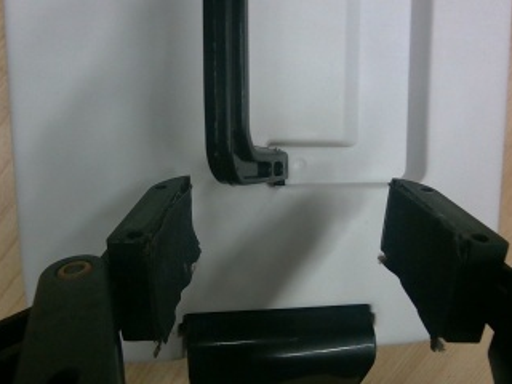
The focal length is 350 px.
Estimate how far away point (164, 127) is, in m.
0.122
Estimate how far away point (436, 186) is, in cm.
13.2
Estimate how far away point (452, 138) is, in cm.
13.1
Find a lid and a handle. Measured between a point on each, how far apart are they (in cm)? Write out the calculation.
Lid: at (117, 103), depth ≈ 11.9 cm
Handle: at (231, 96), depth ≈ 7.9 cm
Offset in the image plane ≈ 4.3 cm
Depth offset = 11.9 − 7.9 = 4.0 cm
Distance = √(offset in the image plane² + depth offset²) = √(4.3² + 4.0²) = 5.9 cm
